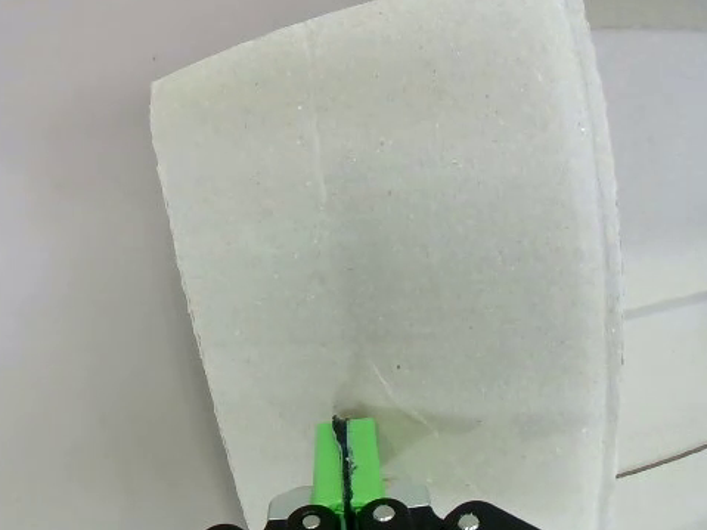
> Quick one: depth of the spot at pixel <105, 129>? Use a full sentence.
The depth at the spot at pixel <105, 129> is 20.2 cm.
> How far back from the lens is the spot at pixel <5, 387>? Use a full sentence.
The range from the camera to the spot at pixel <5, 387> is 22.5 cm.
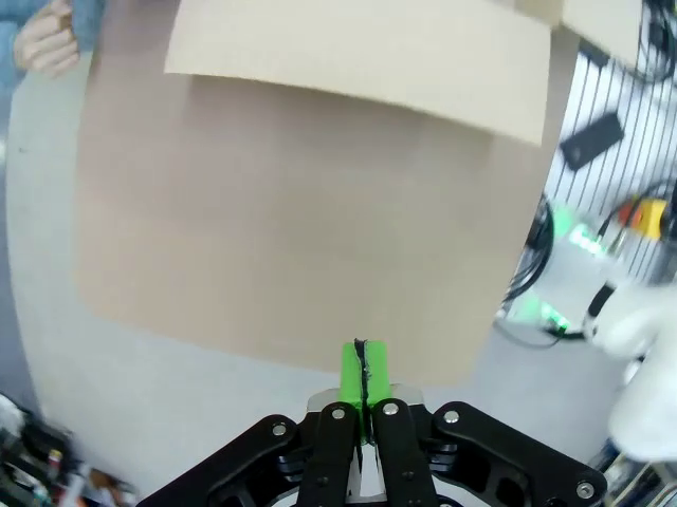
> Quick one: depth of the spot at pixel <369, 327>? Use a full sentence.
The depth at the spot at pixel <369, 327> is 49.7 cm.
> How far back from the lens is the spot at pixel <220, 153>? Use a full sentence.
The range from the camera to the spot at pixel <220, 153> is 41.3 cm.
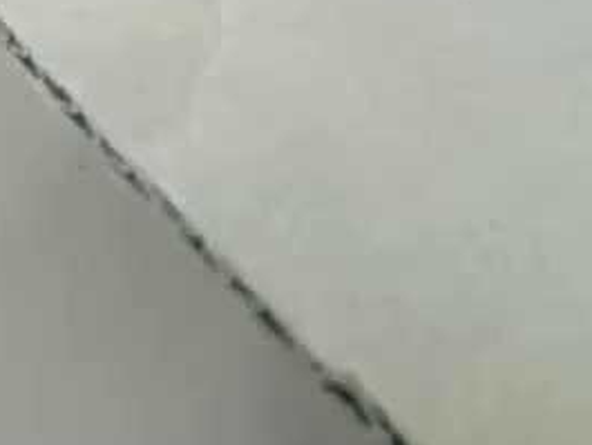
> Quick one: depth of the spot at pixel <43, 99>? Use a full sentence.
The depth at the spot at pixel <43, 99> is 29.1 cm.
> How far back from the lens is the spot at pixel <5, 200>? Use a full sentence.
The range from the camera to the spot at pixel <5, 200> is 28.8 cm.
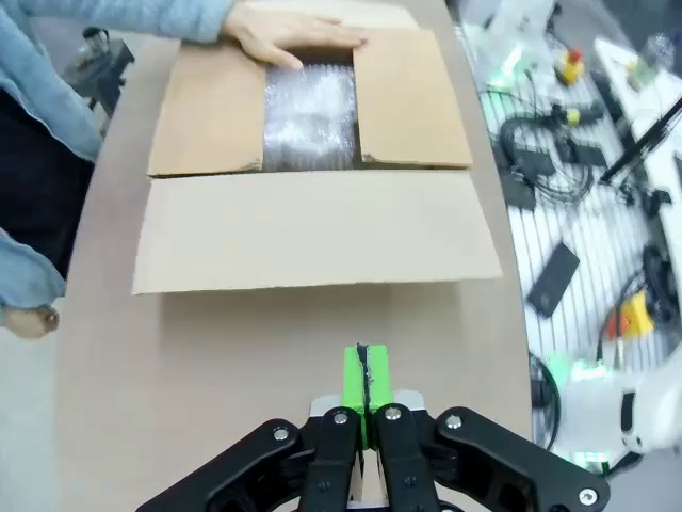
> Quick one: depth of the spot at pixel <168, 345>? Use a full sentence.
The depth at the spot at pixel <168, 345> is 40.5 cm.
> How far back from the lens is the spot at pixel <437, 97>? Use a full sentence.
The range from the camera to the spot at pixel <437, 97> is 43.0 cm.
